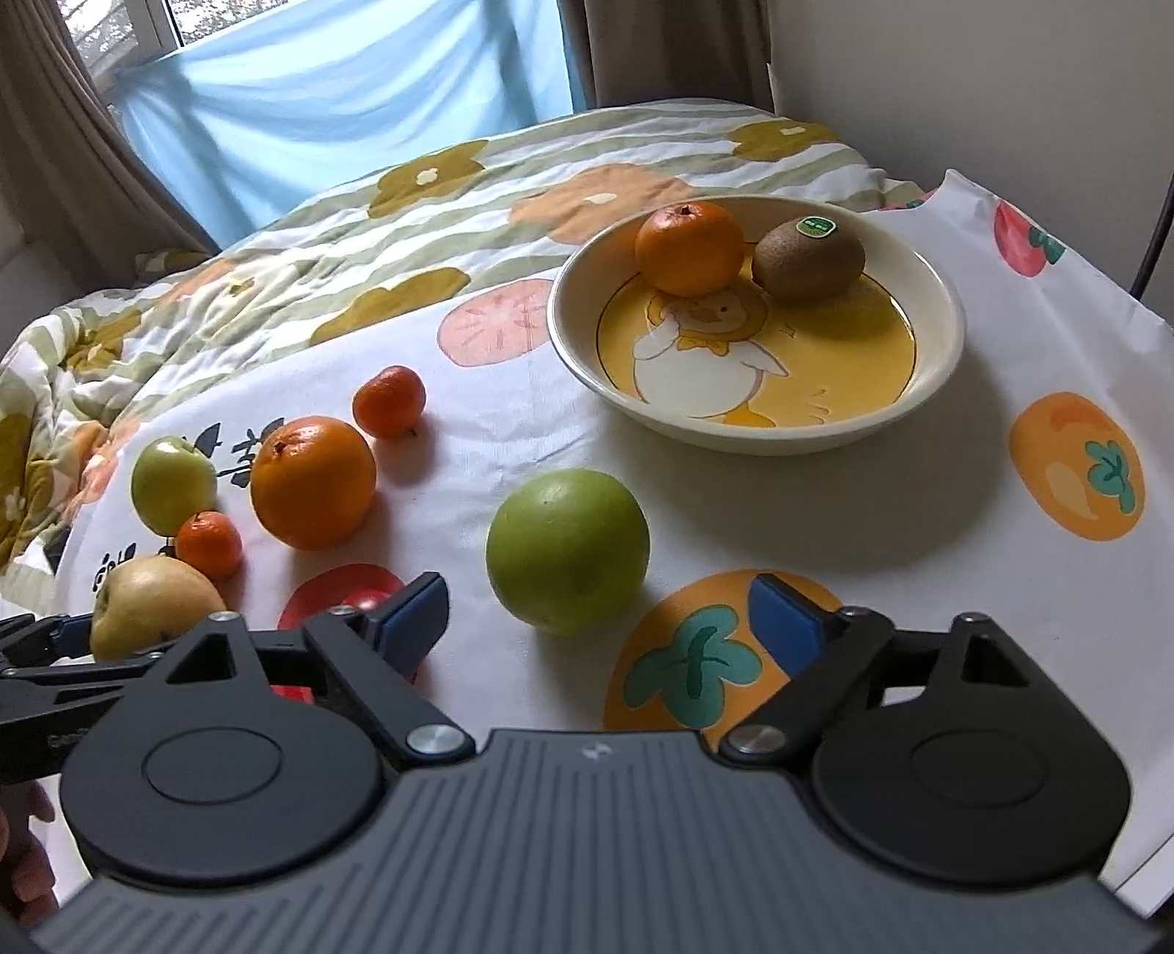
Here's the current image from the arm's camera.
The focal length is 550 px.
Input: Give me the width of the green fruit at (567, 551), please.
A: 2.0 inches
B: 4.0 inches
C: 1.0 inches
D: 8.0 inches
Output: A
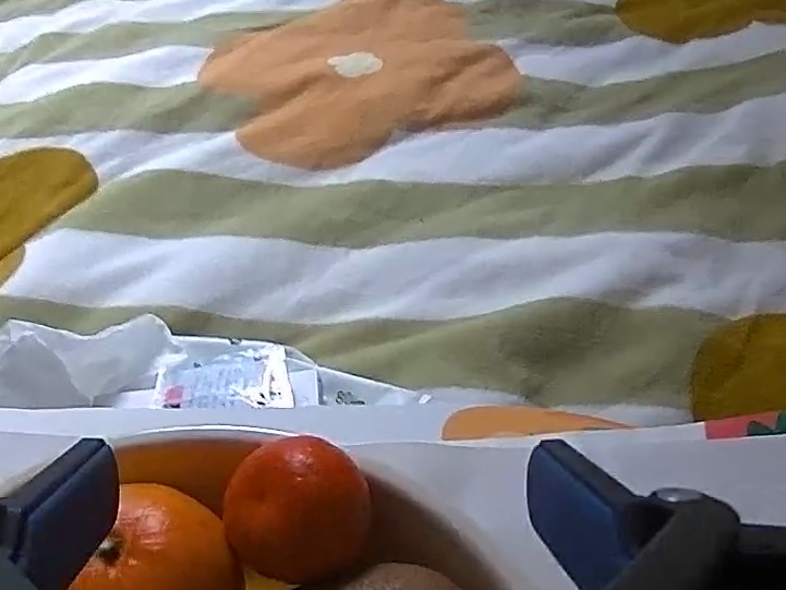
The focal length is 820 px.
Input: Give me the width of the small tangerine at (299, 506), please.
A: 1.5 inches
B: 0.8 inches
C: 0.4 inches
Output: A
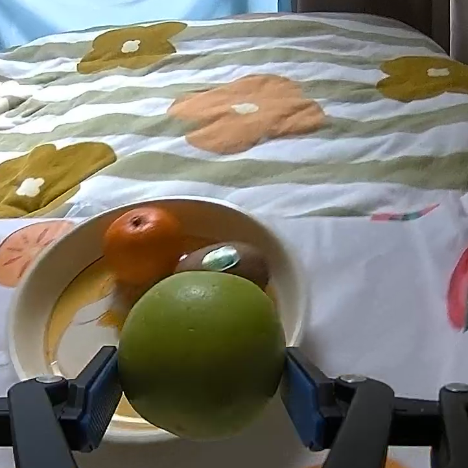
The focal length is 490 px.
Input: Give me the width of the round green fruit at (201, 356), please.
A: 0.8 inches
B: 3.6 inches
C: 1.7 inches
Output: C
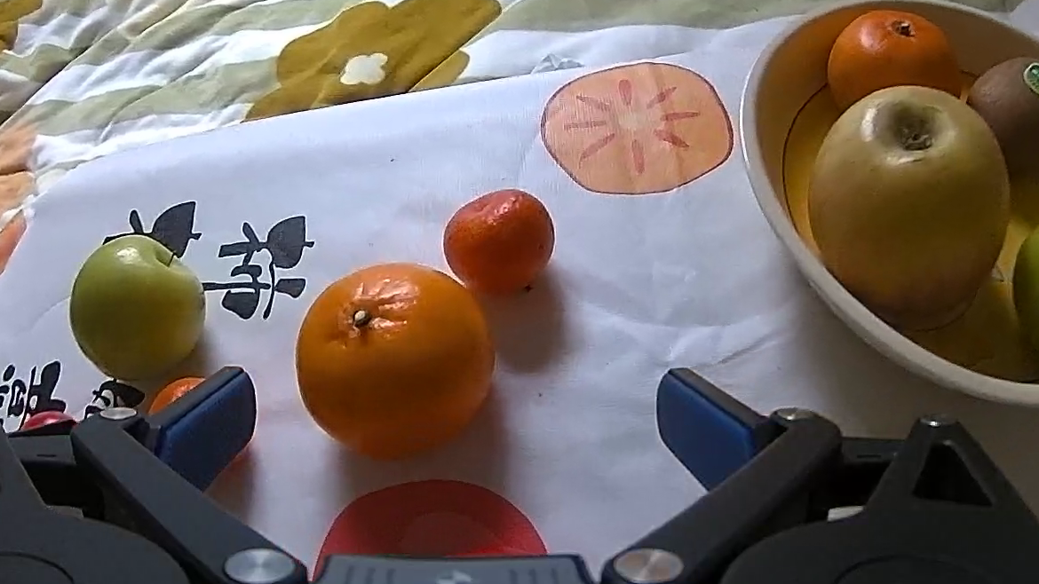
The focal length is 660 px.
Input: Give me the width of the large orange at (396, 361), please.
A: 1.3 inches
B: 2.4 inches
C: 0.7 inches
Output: B
